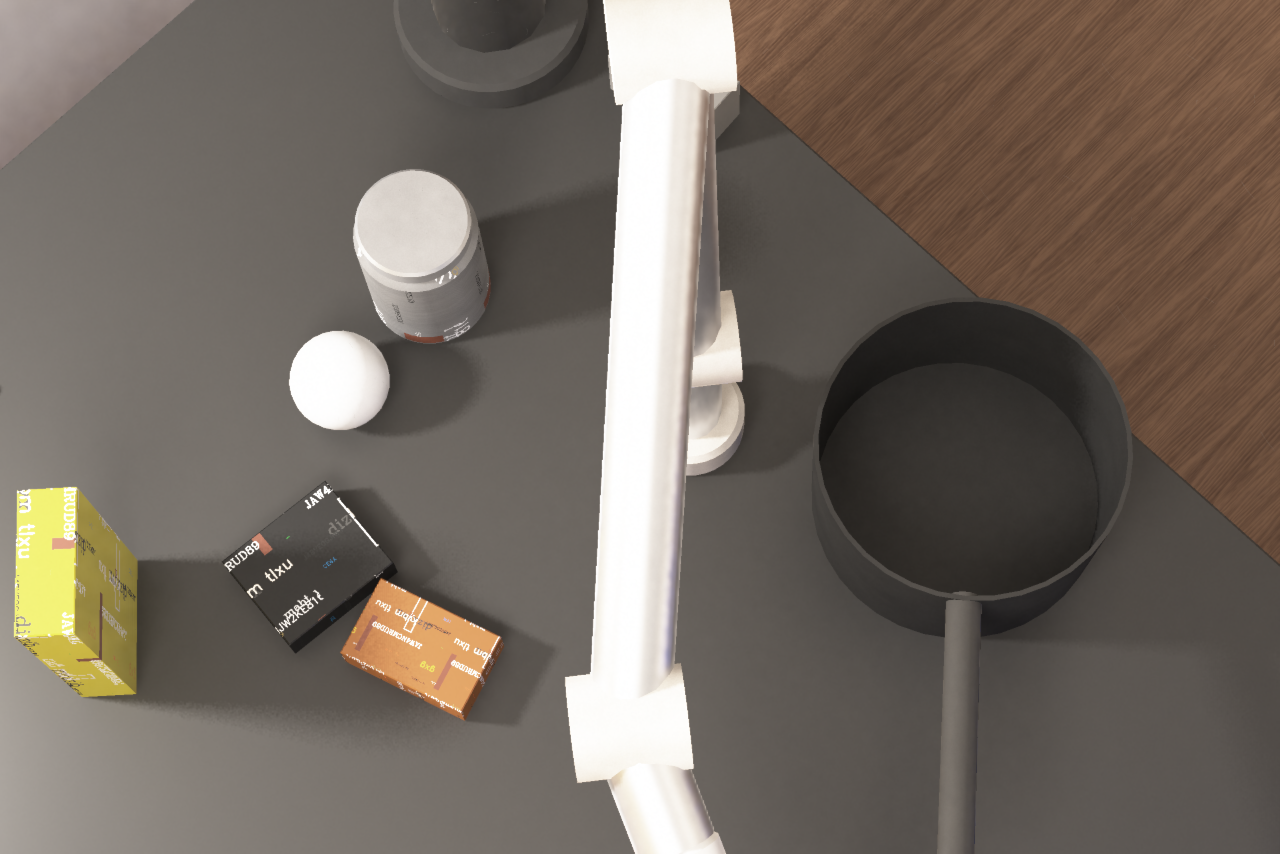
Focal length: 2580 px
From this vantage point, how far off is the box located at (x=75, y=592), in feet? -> around 5.1 ft
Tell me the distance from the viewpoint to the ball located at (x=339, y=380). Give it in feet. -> around 5.6 ft
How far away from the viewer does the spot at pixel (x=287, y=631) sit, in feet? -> around 5.5 ft
